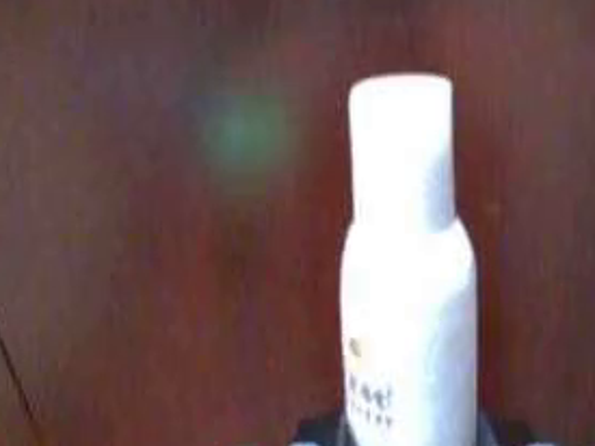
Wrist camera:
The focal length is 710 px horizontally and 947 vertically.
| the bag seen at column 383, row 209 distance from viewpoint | no bag visible |
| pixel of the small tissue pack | small tissue pack not found |
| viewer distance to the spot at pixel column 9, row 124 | 0.478 metres |
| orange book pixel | can't see any orange book |
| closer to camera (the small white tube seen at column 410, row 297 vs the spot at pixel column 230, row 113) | the small white tube seen at column 410, row 297 |
